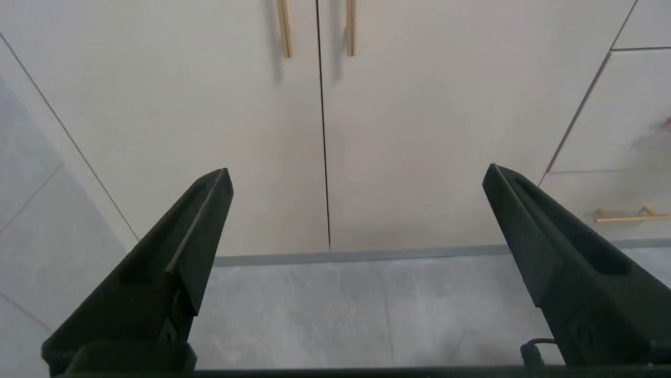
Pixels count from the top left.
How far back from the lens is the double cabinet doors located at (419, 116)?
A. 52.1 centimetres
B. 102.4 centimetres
A

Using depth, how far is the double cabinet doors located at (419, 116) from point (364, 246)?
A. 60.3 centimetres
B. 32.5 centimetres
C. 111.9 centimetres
B

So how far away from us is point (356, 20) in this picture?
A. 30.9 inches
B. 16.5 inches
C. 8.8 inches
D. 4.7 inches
B

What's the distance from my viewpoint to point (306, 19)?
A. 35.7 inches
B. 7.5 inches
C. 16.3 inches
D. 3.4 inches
C

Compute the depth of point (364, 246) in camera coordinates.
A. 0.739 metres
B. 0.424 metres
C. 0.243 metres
A

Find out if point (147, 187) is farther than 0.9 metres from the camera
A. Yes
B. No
B

